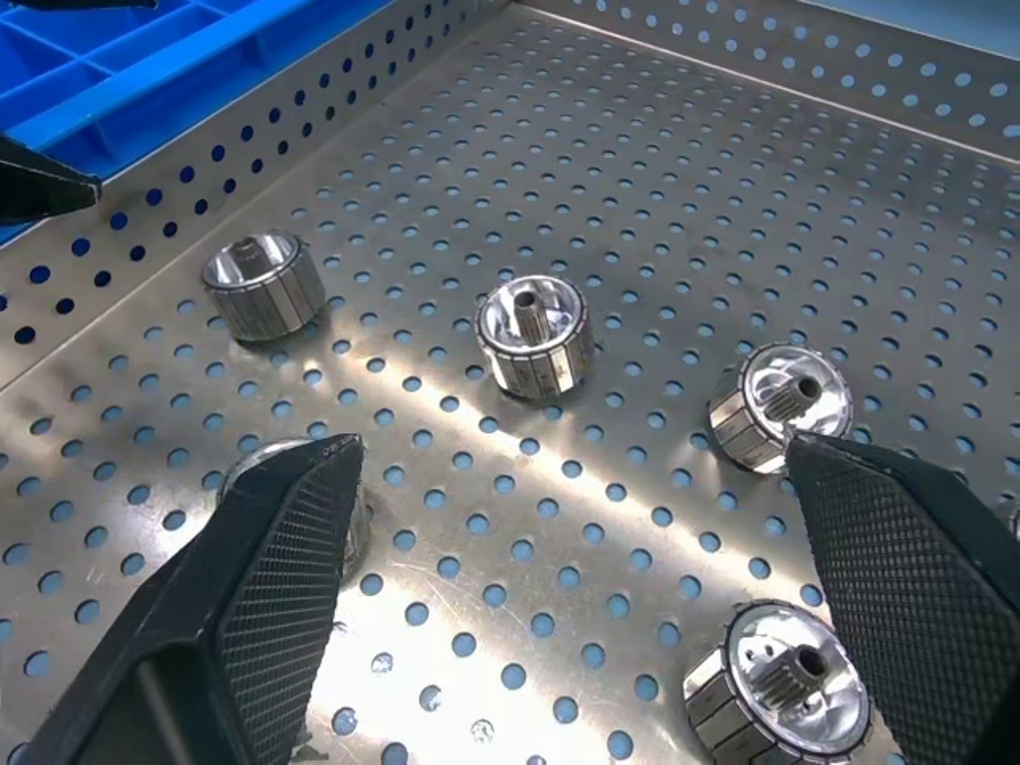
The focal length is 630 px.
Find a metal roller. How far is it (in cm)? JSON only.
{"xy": [263, 286], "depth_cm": 21.7}
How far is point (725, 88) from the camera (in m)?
0.36
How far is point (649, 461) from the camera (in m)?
0.22
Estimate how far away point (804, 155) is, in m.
0.32
